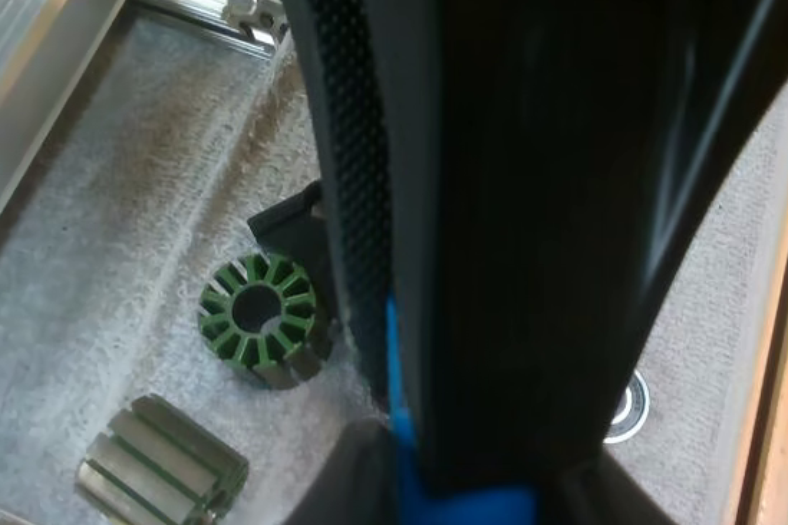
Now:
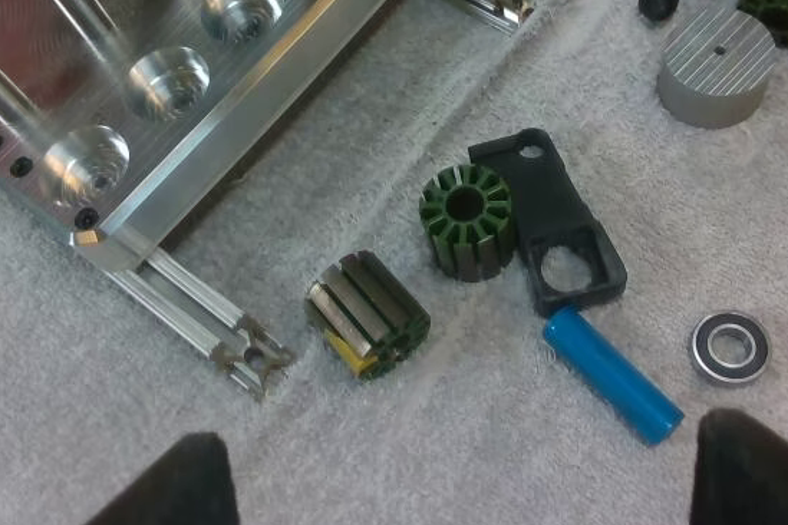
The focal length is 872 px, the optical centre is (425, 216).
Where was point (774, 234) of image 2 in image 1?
hidden
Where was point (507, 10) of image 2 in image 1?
[256, 31]
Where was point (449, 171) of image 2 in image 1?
[228, 267]
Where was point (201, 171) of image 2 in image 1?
out of view
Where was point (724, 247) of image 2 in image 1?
hidden
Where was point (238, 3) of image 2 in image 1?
out of view
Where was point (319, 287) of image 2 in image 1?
[88, 467]
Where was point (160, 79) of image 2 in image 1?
out of view
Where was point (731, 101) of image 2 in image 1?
hidden
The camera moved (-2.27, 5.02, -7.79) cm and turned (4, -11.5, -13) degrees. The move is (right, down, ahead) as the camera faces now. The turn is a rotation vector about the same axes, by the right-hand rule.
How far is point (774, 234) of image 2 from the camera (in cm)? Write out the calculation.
Match in image 1: hidden, so can't triangulate
Depth by eye ≈ 39.0 cm
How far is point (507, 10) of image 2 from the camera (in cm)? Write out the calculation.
Match in image 1: (256, 31)
Lens distortion: small
Corrected for the turn = (256, 31) rotated by (-4, 11.5, 13) degrees = (470, 83)
Shift in y = 83 - 10 = 73 px
Pixels from centre = 83 - 216 = -133 px
Depth = (focal length * move down - pixels from centre * move ahead) / shift = (872 * 5.02 - (-133) * (-7.79)) / 73 = (4377.44 - 1036.07) / 73 = 3341.37 / 73 = 45.8 cm
